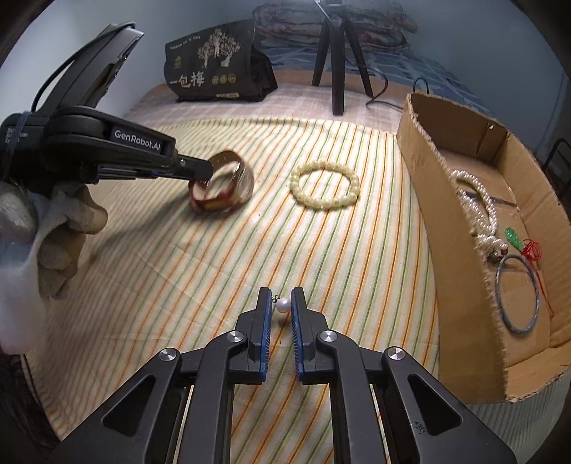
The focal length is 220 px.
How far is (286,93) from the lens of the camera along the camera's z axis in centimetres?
31.5

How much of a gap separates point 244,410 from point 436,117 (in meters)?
0.309

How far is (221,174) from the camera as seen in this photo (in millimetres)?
195

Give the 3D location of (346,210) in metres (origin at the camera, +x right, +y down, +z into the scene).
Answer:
(0.050, -0.021, 0.163)

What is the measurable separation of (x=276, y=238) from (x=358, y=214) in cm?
6.5

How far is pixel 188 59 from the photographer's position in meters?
0.282

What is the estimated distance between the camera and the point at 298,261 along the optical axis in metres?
0.144

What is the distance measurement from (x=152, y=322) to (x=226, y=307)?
6.0 cm

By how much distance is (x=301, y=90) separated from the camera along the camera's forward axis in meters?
0.316

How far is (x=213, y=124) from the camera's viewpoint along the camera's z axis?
0.874ft

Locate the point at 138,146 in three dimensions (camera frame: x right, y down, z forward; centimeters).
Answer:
(-7.7, -4.9, 9.3)

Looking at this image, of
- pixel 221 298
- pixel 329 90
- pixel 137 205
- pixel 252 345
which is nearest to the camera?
pixel 252 345

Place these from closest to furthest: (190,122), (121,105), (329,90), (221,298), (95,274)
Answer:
(221,298) → (95,274) → (190,122) → (329,90) → (121,105)

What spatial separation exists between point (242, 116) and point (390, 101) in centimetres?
24.0

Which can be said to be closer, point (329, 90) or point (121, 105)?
point (329, 90)

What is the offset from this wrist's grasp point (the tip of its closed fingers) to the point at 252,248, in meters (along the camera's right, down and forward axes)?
(-0.021, -0.029, 0.024)

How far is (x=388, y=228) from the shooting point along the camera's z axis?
149mm

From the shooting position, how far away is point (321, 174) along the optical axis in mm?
189

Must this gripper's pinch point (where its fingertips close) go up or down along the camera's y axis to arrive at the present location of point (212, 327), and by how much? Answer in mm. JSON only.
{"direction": "down", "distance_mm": 20}

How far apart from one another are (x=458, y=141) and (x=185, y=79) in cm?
45.6

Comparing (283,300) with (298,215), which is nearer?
(283,300)

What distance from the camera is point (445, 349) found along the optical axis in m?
0.089

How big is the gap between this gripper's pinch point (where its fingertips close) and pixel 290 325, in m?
0.017

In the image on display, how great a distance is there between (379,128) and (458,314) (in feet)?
0.755

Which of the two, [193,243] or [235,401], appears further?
[193,243]

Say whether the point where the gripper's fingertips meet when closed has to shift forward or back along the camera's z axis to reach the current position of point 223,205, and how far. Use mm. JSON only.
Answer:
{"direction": "forward", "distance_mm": 41}

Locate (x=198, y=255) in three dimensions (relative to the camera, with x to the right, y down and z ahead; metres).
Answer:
(-0.061, 0.013, 0.156)
